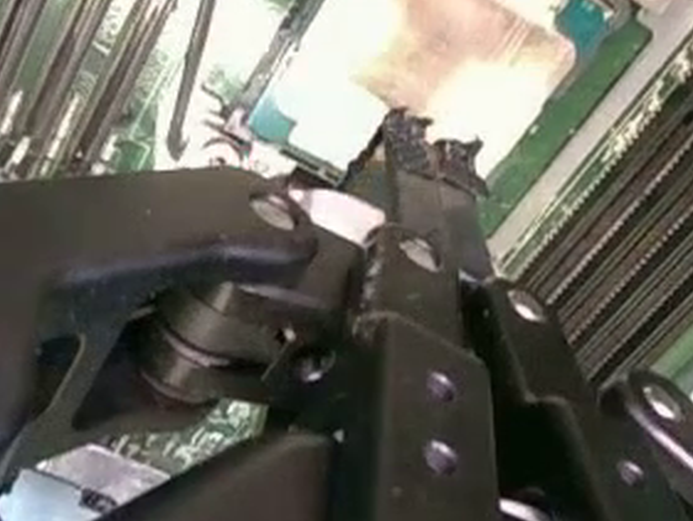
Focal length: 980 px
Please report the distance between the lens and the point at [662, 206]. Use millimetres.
192 millimetres.
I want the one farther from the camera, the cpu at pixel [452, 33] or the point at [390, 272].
The cpu at pixel [452, 33].
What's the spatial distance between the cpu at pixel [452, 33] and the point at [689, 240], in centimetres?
6.8 centimetres.
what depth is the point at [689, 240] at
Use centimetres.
19.7 centimetres.
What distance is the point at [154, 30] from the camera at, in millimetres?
176 millimetres.
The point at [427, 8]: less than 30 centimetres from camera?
Yep.
